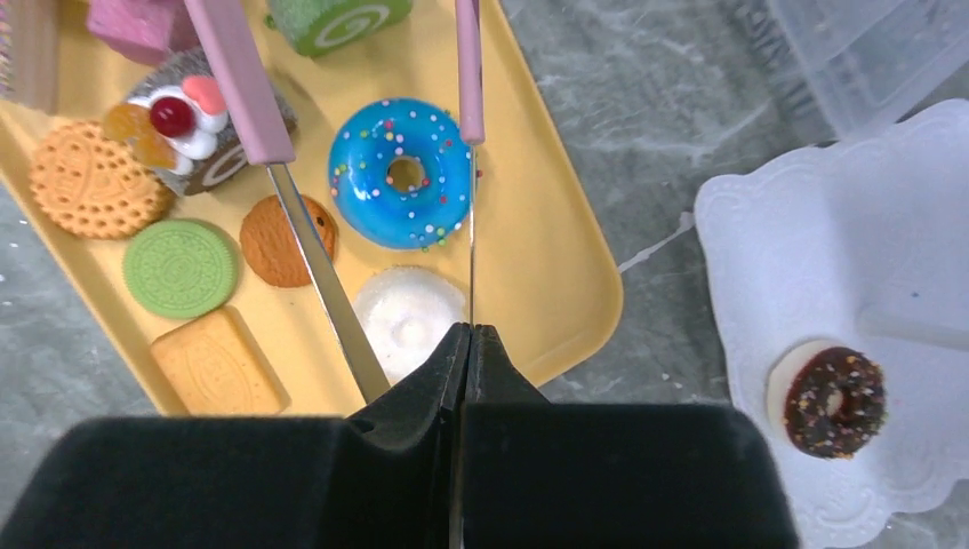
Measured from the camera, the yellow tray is 265 mm away.
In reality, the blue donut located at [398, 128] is 60 mm wide.
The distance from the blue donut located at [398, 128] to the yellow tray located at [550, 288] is 113 mm.
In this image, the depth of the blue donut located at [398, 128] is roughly 213 mm.
